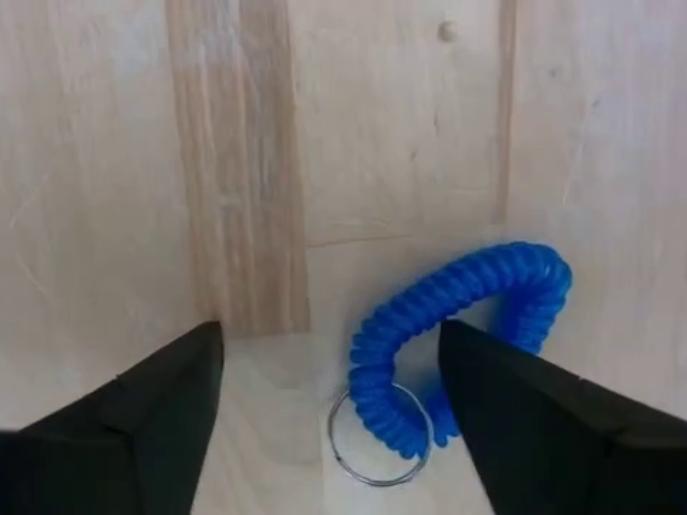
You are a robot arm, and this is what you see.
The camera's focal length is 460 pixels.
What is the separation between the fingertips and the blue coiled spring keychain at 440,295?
That's about 2.8 cm.

